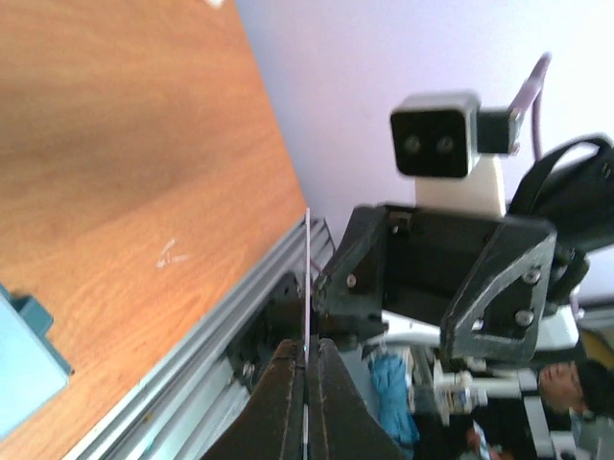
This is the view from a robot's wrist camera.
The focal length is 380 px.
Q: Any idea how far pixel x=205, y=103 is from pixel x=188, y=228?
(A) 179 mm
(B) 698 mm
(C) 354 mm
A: A
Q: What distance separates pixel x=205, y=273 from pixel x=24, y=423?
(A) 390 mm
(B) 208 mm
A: B
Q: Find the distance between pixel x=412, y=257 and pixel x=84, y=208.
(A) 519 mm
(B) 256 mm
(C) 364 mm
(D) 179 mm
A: B
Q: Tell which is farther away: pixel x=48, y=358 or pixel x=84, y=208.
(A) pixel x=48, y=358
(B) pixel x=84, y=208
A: B
